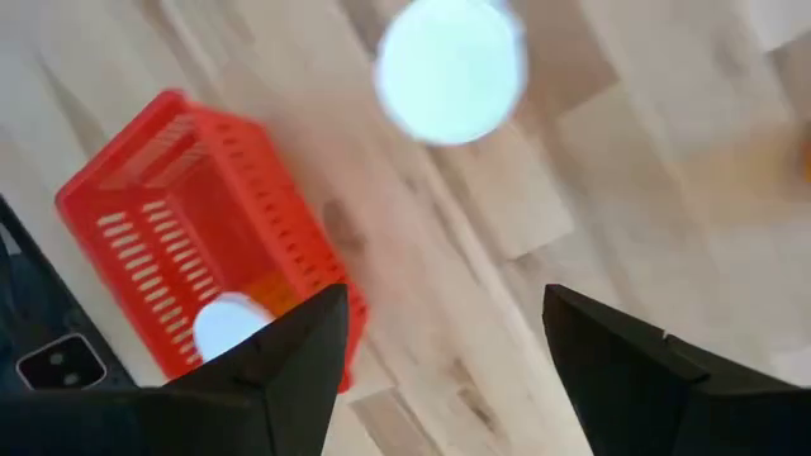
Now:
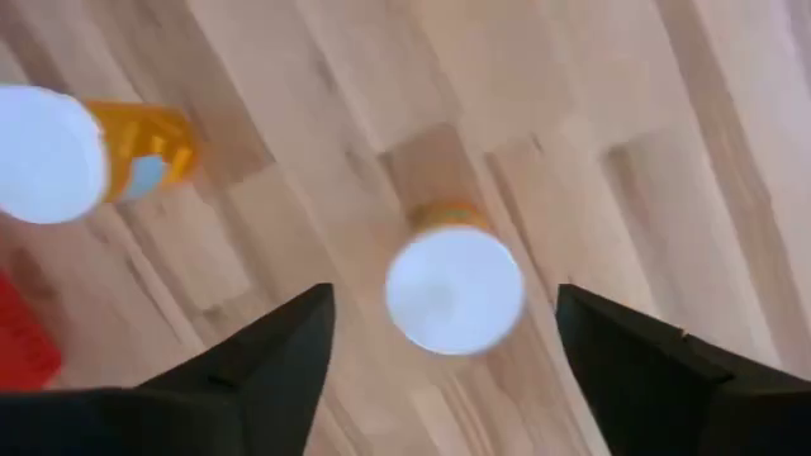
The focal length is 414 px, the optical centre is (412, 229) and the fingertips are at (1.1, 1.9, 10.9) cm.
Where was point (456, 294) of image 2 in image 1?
out of view
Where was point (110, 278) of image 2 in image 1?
[417, 229]
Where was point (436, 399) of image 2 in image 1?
out of view
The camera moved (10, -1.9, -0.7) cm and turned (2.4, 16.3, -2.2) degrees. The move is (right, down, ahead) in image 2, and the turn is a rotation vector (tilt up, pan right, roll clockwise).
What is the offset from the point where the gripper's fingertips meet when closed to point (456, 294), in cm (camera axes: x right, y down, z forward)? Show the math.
Same point in image 1: out of view, so can't triangulate
Depth by eye: about 13.5 cm
Right of the camera = (x - centre x) * depth / focal length = (456 - 412) * 13.5 / 414 = 1.4 cm
Down from the camera = (y - centre y) * depth / focal length = (294 - 229) * 13.5 / 414 = 2.1 cm
Offset = (right, down, depth) - fingertips = (1.4, 2.1, 13.5) - (1.1, 1.9, 10.9) = (0.3, 0.2, 2.6) cm
If I closed now, would that point be between the fingertips? no
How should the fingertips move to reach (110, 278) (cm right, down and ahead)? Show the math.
Same point in image 1: (417, 229)
Lens distortion: small
Without the rotation = (417, 229) rotated by (-2.4, -16.3, 2.2) degrees = (296, 245)
Parallax in x = 296 - 110 = 186 px
Pixels from centre = 296 - 412 = -116 px
Depth = (focal length * move right - pixels from centre * move ahead) / parallax = (414 * 10 - (-116) * (-0.7)) / 186 = (4140 - 81.2) / 186 = 4058.8 / 186 = 21.8 cm
Right of the camera: about -16.1 cm
Down from the camera: about 2.6 cm
Offset = (right, down, depth) - fingertips = (-16.1, 2.6, 21.8) - (1.1, 1.9, 10.9) = (-17.2, 0.7, 10.9) cm
If I closed now, would that point be between the fingertips? no
